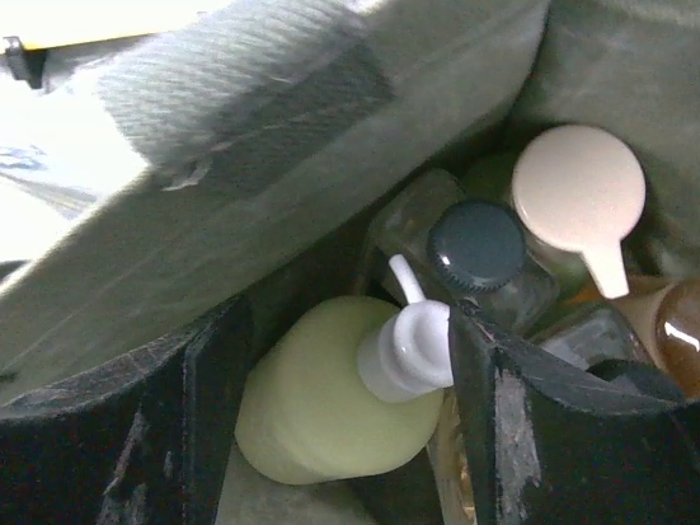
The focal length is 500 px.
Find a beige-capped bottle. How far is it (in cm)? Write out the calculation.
Position in the image: (577, 187)
Opposite edges: (550, 251), (632, 152)
Size in the image = √((632 - 550)² + (251 - 152)²) = 129 px
Real size ≈ 4.6 cm
Depth = focal length × real size / size in the image = 500 × 4.6 / 129 = 17.8 cm
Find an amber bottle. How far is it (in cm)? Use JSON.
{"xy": [698, 327], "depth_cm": 18.4}
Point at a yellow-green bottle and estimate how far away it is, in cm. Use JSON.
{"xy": [323, 403], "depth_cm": 19.3}
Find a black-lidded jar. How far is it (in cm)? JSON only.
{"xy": [478, 247], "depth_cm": 18.4}
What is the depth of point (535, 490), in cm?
7.2
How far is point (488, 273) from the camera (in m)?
0.182
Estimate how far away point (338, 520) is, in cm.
27.6
